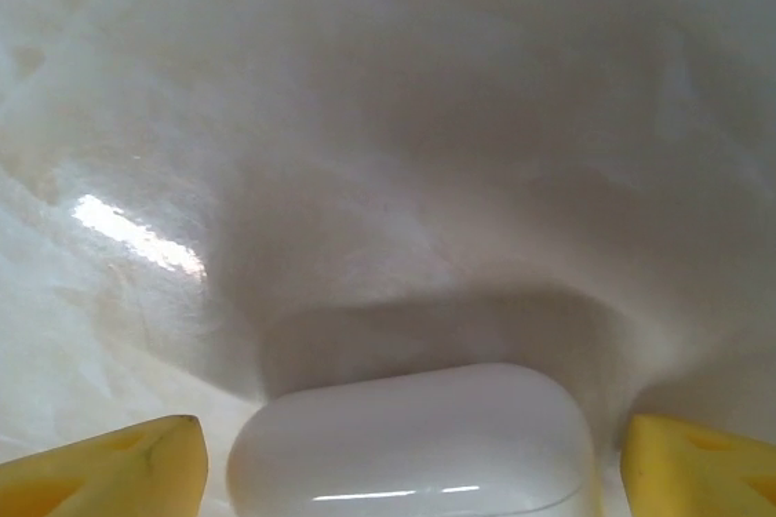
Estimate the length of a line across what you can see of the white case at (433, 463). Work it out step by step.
Real span ≈ 5.7 cm
Opposite edges: (228, 463), (593, 463)
Span in the image = 593 - 228 = 365 px
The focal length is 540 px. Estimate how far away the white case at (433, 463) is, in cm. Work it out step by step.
Distance from the camera = focal length * real span / span in the image = 540 * 5.7 / 365 = 8.4 cm
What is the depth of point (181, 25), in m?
0.075
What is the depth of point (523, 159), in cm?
7.7
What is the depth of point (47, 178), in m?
0.088
